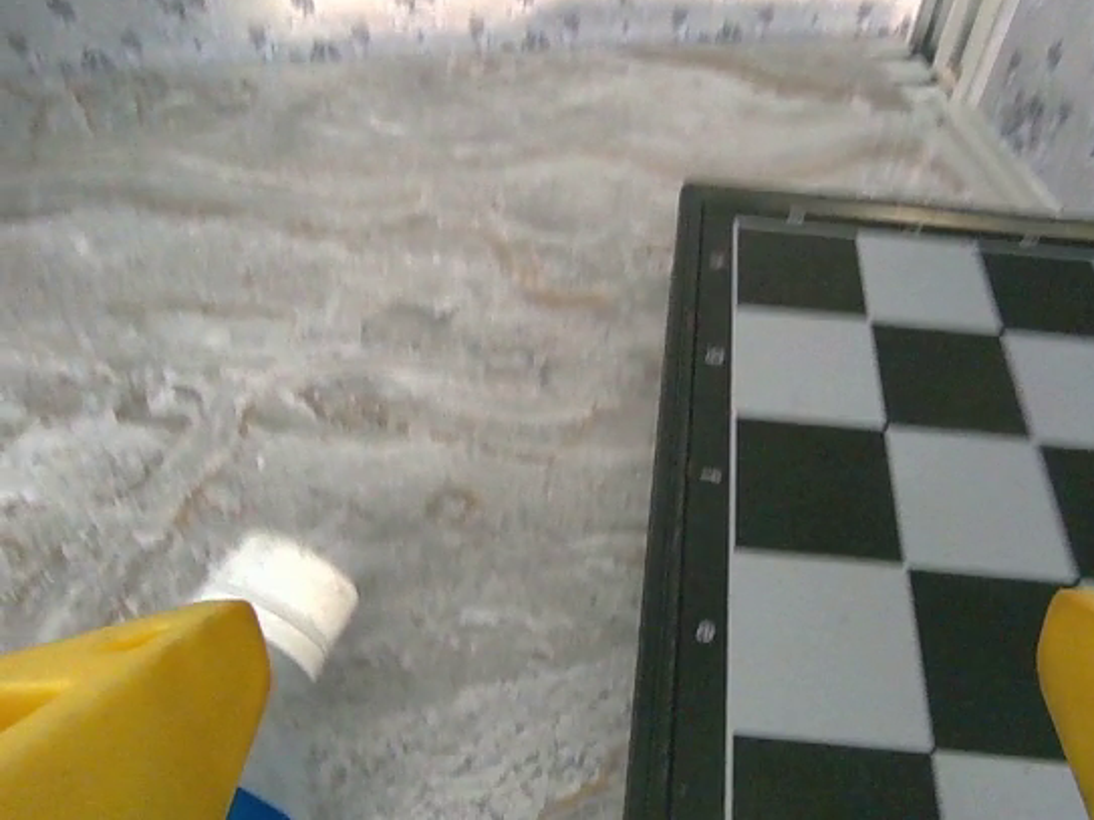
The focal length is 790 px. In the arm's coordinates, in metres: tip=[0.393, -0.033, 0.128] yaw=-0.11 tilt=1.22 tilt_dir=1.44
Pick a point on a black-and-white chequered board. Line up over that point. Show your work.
Black-and-white chequered board: at (968, 458)
Where the gripper would land: (639, 805)
Offset right in the picture: about 0.085 m
Offset up in the picture: about 0.078 m
Picture right, in the arm's axes = (cos(yaw), sin(yaw)) = (cos(-0.11), sin(-0.11)) = (0.994, -0.110)
Picture up, in the arm's axes = (-sin(yaw), cos(yaw)) = (0.110, 0.994)
Move = offset right * picture right + offset up * picture up = 0.085 * (0.994, -0.110) + 0.078 * (0.110, 0.994) = (0.093, 0.068) m
Target = tip + move = (0.393, -0.033) + (0.093, 0.068) = (0.486, 0.035) m
Length of the move = sqrt(0.093^2 + 0.068^2) = 0.115 m
Lined up before the move (within 0.02 m)? 0.115 >= 0.02, so no
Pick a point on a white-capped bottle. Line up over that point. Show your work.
White-capped bottle: at (283, 603)
Where the gripper would land: (639, 805)
Offset right in the picture: about -0.078 m
Offset up in the picture: about 0.038 m
Picture right, in the arm's axes = (cos(yaw), sin(yaw)) = (cos(-0.11), sin(-0.11)) = (0.994, -0.110)
Picture up, in the arm's axes = (-sin(yaw), cos(yaw)) = (0.110, 0.994)
Move = offset right * picture right + offset up * picture up = -0.078 * (0.994, -0.110) + 0.038 * (0.110, 0.994) = (-0.073, 0.046) m
Target = tip + move = (0.393, -0.033) + (-0.073, 0.046) = (0.320, 0.013) m
Length of the move = sqrt((-0.073)^2 + 0.046^2) = 0.086 m
Lined up before the move (within 0.02 m)? 0.086 >= 0.02, so no
